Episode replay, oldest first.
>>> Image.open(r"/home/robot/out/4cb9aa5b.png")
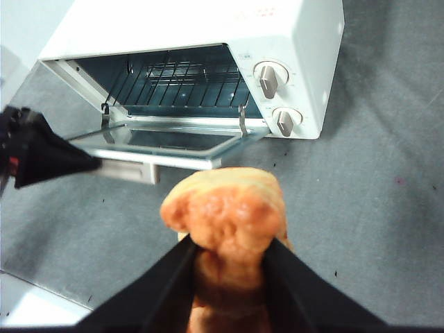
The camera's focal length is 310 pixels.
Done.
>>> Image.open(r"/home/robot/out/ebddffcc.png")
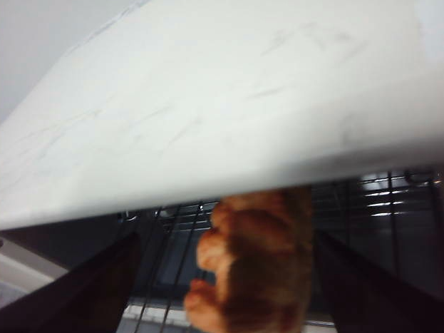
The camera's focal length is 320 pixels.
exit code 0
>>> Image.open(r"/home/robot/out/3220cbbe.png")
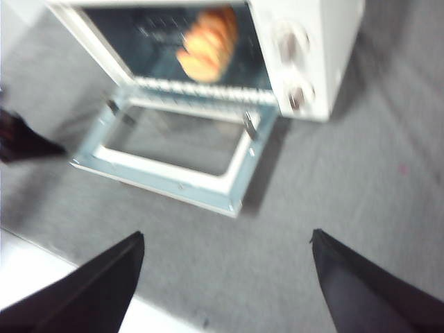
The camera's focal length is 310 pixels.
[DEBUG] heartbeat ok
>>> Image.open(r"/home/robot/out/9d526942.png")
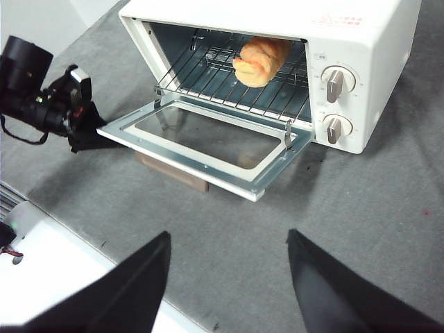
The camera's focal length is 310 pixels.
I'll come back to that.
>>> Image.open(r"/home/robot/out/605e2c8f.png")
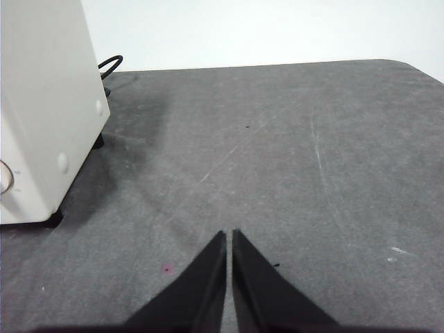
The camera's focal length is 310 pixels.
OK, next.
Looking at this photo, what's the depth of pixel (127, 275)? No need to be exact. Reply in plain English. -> It's about 25 cm away.
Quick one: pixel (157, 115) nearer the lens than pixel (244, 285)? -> No.
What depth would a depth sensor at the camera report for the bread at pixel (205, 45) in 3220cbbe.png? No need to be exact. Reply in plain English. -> The depth is 39 cm.
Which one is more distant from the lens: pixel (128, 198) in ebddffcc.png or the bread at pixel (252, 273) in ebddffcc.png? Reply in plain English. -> The bread at pixel (252, 273) in ebddffcc.png, I'd say.
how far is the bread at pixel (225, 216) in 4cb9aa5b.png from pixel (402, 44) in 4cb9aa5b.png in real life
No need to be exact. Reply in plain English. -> Estimated: 48 cm.
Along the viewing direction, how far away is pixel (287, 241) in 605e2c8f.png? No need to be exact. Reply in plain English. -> It's roughly 27 cm from the lens.
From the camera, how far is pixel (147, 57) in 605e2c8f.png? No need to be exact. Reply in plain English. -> About 66 cm from the camera.
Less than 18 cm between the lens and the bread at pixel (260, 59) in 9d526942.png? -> No.
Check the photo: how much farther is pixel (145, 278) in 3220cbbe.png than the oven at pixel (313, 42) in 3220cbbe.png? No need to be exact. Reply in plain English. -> By about 11 cm.
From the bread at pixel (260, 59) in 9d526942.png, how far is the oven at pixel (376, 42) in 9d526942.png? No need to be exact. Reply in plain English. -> That's roughly 16 cm.
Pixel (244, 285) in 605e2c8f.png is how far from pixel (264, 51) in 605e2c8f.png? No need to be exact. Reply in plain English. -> Around 64 cm.
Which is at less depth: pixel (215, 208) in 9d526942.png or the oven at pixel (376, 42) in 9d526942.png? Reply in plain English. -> Looks like the oven at pixel (376, 42) in 9d526942.png.
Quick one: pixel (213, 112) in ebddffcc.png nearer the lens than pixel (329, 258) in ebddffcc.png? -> Yes.
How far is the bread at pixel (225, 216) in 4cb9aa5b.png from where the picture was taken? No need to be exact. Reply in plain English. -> It's 10 cm away.
